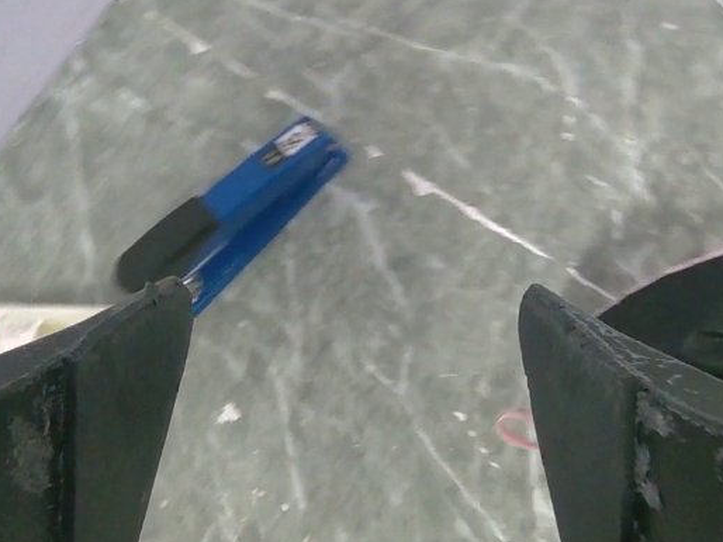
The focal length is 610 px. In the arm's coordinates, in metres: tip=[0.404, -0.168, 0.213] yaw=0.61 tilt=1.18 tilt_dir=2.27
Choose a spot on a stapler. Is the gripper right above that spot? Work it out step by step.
Stapler: pixel (203, 242)
Where the gripper would land: (447, 358)
Gap right in the image ≈ -0.127 m
Gap up in the image ≈ 0.059 m
Image right, in the arm's axes = (cos(yaw), sin(yaw)) = (cos(0.61), sin(0.61)) = (0.820, 0.573)
Image up, in the arm's axes = (-sin(yaw), cos(yaw)) = (-0.573, 0.820)
Move = gap right × image right + gap up × image up = -0.127 × (0.820, 0.573) + 0.059 × (-0.573, 0.820) = (-0.138, -0.024) m
Target = tip + move = (0.404, -0.168) + (-0.138, -0.024) = (0.266, -0.192) m
Distance to move = √((-0.138)² + (-0.024)²) = 0.140 m
Lined up (within 0.02 m)? 0.140 ≥ 0.02, so no
